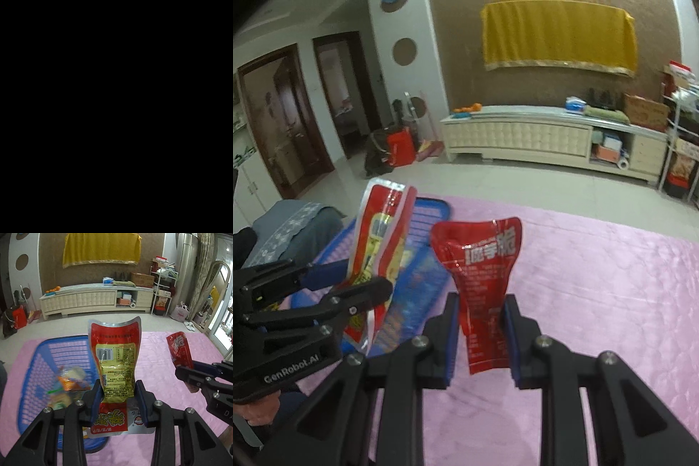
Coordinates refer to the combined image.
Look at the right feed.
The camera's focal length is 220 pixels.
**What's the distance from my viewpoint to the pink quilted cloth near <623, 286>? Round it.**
0.3 m

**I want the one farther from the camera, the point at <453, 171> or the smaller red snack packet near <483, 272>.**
The point at <453, 171>

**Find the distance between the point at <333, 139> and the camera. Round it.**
2.3 m

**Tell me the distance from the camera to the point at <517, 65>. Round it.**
1.2 m

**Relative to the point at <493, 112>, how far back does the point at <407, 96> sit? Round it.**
0.4 m

